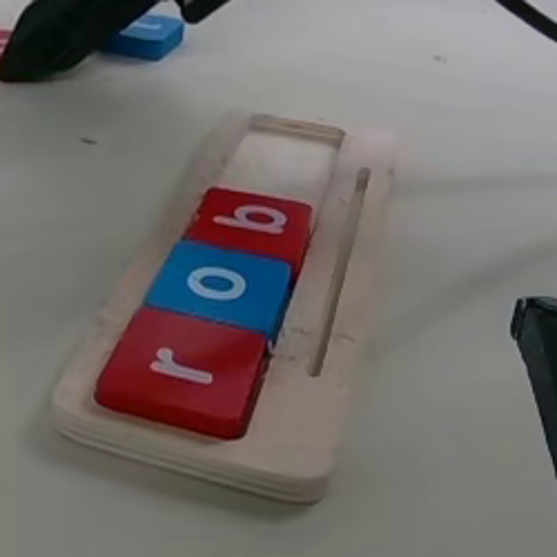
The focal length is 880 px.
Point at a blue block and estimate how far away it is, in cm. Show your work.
Location: (210, 284)
Edges: (163, 269), (286, 303)
Size in the image = √((286 - 163)² + (303 - 269)²) = 128 px
Physical size ≈ 3.4 cm
Depth = focal length × physical size / size in the image = 880 × 3.4 / 128 = 23.4 cm
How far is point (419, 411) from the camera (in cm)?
21.2
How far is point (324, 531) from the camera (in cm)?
18.0
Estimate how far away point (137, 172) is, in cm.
30.4
